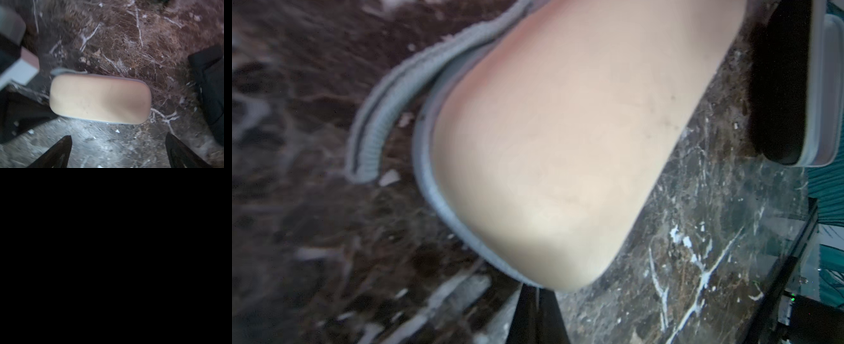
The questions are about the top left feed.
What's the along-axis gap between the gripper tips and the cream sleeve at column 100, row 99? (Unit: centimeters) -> Roughly 6.8 cm
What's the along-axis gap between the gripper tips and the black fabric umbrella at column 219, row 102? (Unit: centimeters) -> Roughly 6.7 cm
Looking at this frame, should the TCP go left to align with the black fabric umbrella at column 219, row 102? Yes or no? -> No
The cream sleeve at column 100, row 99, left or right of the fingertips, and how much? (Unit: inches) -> Left 1.3 in
